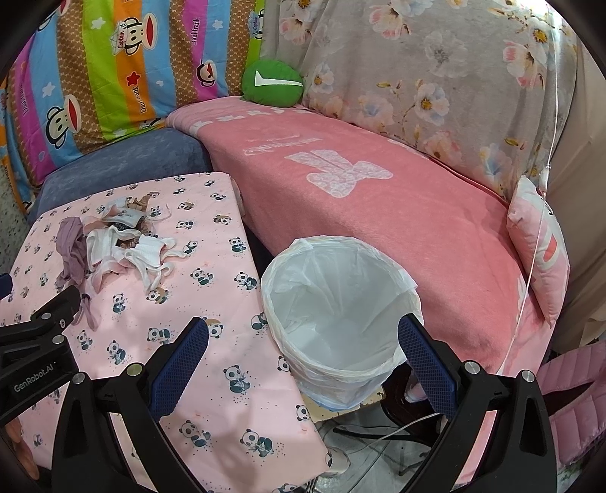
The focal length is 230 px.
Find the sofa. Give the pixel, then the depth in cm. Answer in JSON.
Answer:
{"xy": [379, 190], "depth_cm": 52.8}

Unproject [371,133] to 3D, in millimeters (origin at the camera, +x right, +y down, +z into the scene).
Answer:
(296, -539, 910)

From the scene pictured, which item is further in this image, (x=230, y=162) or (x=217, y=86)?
(x=217, y=86)

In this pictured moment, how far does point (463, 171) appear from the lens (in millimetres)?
737

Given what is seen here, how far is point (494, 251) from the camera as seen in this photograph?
43.5 cm

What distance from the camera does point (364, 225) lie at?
1.382ft

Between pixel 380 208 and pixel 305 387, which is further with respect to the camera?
pixel 380 208

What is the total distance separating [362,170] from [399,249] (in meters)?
0.294

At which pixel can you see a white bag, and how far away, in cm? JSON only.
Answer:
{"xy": [337, 315], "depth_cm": 51.3}

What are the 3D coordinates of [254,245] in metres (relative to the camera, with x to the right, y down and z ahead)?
(-0.145, -0.029, 0.675)

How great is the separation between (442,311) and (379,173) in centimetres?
41.2

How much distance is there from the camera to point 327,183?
0.498 m

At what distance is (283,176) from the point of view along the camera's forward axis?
508 mm

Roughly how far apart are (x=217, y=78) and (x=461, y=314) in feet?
4.404

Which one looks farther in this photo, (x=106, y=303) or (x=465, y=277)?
(x=465, y=277)

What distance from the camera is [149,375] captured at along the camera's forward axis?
0.064 m

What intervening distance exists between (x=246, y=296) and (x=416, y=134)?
923 millimetres

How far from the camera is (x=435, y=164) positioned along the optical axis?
30.20 inches

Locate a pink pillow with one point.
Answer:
(542, 248)

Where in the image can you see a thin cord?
[530,273]

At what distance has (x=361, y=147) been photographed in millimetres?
728
